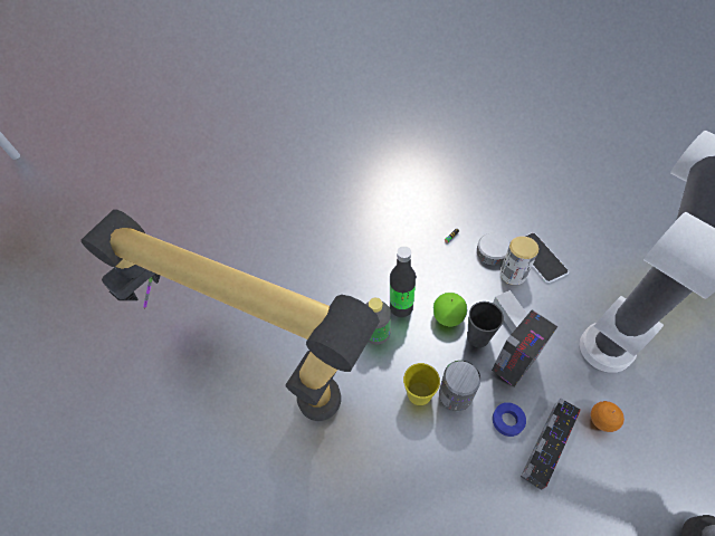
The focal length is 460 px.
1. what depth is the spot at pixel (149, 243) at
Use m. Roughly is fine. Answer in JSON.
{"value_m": 0.78}
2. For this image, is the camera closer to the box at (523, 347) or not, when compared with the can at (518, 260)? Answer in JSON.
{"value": true}
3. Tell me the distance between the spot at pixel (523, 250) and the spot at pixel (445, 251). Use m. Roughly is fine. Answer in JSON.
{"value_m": 0.22}
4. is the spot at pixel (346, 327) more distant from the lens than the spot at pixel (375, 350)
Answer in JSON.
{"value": false}
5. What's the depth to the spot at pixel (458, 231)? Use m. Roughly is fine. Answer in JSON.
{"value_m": 1.25}
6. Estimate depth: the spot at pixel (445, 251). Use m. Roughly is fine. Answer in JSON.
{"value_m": 1.23}
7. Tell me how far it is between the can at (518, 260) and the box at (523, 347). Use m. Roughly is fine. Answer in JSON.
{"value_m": 0.25}
